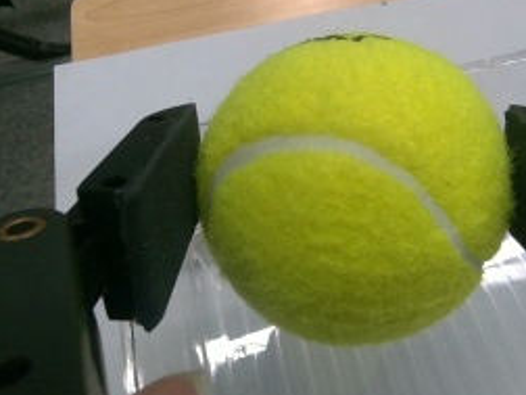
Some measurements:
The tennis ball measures 5.4 cm across.
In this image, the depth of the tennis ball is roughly 6.5 cm.
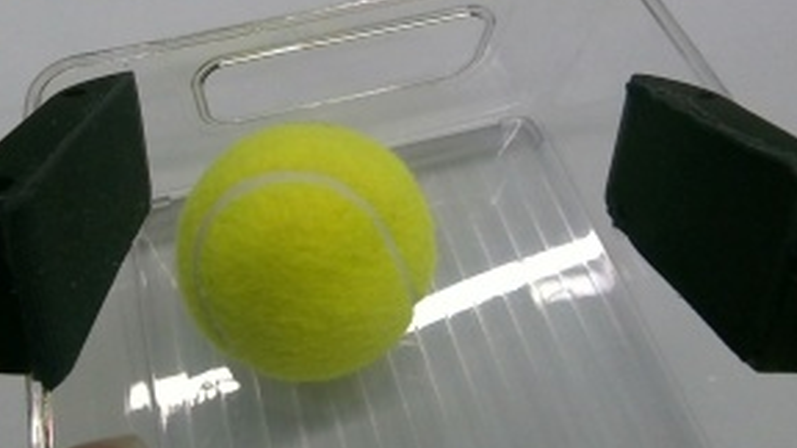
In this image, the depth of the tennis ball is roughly 12.7 cm.
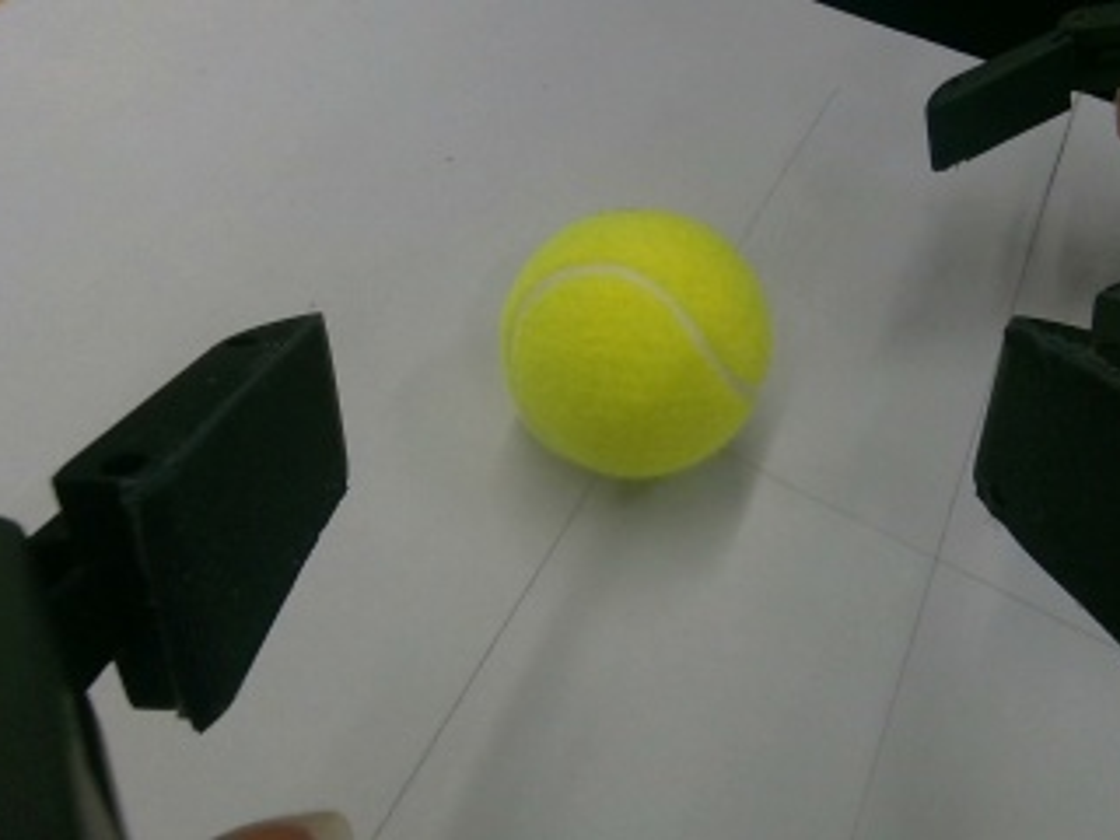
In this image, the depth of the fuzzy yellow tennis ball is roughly 16.4 cm.
